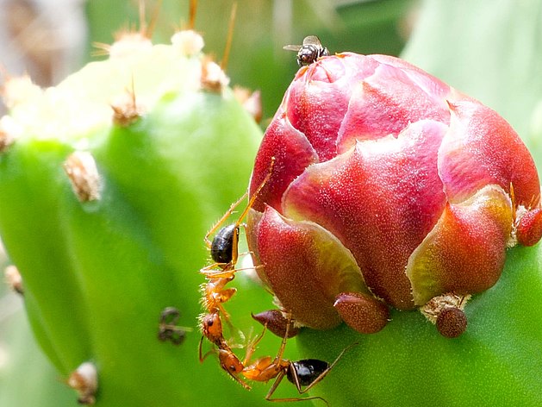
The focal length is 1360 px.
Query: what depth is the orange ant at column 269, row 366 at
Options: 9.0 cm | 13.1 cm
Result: 9.0 cm
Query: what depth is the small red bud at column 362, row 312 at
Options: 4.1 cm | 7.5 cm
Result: 7.5 cm
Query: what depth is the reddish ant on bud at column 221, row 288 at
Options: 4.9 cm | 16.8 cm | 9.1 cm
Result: 9.1 cm
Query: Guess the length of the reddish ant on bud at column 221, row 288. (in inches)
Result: 0.6 in.
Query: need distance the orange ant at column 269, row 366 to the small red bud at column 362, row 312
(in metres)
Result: 0.017 m.
